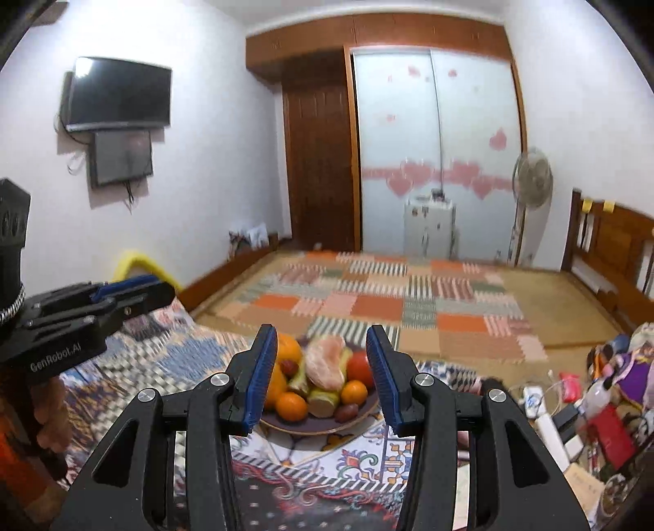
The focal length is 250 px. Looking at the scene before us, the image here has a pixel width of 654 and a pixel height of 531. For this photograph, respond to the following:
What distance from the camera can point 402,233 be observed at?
210.3 centimetres

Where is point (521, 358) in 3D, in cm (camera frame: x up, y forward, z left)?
(-25.7, 53.1, -58.9)

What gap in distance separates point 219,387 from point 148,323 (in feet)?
2.622

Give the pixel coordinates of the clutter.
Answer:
[592,404]

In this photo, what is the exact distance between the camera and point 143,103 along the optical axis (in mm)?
928

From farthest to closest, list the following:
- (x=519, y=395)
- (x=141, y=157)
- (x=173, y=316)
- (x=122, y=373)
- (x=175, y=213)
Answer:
(x=175, y=213), (x=141, y=157), (x=173, y=316), (x=519, y=395), (x=122, y=373)

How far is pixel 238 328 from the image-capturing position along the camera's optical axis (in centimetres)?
82.1

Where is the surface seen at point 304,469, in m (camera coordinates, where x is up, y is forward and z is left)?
(-0.215, 0.212, 0.017)

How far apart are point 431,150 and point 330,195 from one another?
1.295 m

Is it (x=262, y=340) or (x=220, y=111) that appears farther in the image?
(x=220, y=111)

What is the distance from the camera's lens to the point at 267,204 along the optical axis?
2.672 meters

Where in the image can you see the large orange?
[272, 384]

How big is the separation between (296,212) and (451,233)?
189.1 cm

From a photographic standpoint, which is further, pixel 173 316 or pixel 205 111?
pixel 205 111

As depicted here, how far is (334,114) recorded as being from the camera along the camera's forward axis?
2.401 m

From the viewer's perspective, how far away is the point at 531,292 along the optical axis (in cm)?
86.7

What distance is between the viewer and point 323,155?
8.633ft

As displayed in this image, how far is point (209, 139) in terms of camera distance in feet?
5.436

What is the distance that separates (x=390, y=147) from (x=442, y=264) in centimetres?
118.7

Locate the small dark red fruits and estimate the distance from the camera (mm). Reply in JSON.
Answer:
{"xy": [346, 413], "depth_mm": 260}
